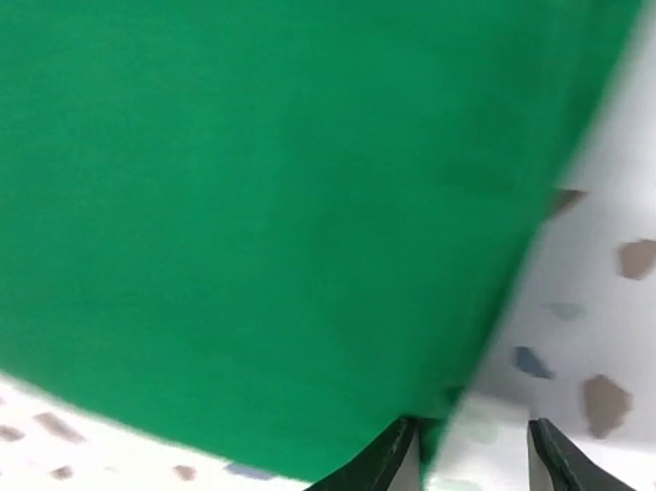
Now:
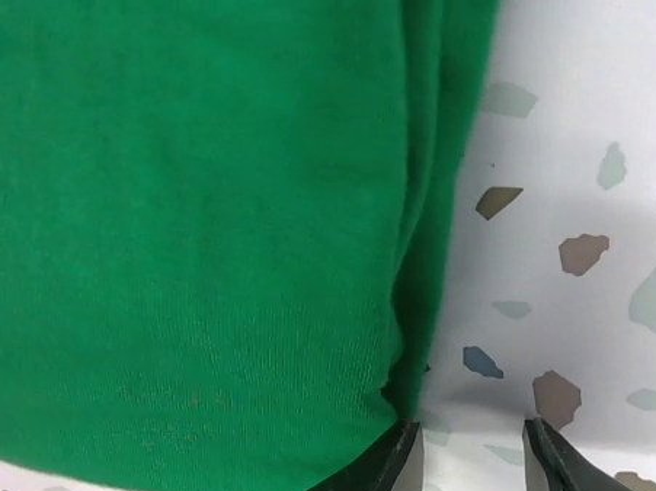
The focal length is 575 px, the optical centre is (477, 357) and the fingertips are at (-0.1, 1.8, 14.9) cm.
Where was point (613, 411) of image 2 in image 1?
out of view
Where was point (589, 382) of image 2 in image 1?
[638, 387]
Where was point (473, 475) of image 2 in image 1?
[515, 475]
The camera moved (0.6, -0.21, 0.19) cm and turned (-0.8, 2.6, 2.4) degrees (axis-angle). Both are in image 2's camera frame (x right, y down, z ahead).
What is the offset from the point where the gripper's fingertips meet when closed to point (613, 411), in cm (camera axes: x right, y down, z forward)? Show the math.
Same point in image 1: out of view, so can't triangulate
Depth by eye ≈ 14.2 cm
Right of the camera = (x − centre x) × depth ÷ focal length = (613 − 477) × 14.2 ÷ 575 = 3.4 cm
Down from the camera = (y − centre y) × depth ÷ focal length = (411 − 357) × 14.2 ÷ 575 = 1.3 cm
Offset = (right, down, depth) − fingertips = (3.4, 1.3, 14.2) − (-0.1, 1.8, 14.9) = (3.5, -0.5, -0.7) cm
Between the fingers? maybe
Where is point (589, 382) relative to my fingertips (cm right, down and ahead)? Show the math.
Same point in image 1: (638, 387)
Lens distortion: small
Corrected for the turn = (638, 387) rotated by (0.8, -2.6, -2.4) degrees = (611, 373)
Disparity in x = 611 − 589 = 22 px
Pixels from centre = 611 − 477 = 134 px
Depth = (focal length × move right − pixels from centre × move ahead) ÷ disparity = (575 × 0.6 − 134 × 0.19) ÷ 22 = (345 − 25.46) ÷ 22 = 319.54 ÷ 22 = 14.5 cm
Right of the camera = (x − centre x) × depth ÷ focal length = (589 − 477) × 14.5 ÷ 575 = 2.8 cm
Down from the camera = (y − centre y) × depth ÷ focal length = (382 − 357) × 14.5 ÷ 575 = 0.6 cm
Offset = (right, down, depth) − fingertips = (2.8, 0.6, 14.5) − (-0.1, 1.8, 14.9) = (2.9, -1.2, -0.4) cm
Between the fingers? maybe
